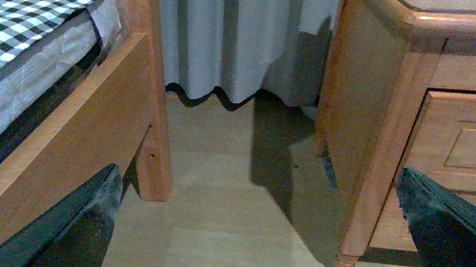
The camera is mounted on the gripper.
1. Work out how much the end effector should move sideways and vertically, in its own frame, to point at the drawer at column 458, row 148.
It's 274 mm right and 186 mm down in the gripper's frame.
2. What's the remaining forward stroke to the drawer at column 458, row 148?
Roughly 260 mm.
